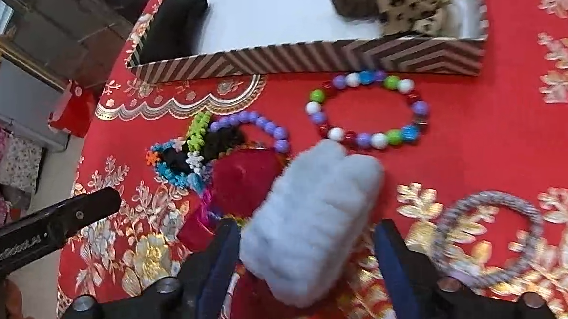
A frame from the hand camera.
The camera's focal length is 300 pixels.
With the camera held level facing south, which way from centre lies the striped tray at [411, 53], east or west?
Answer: west
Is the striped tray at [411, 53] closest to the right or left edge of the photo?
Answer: right
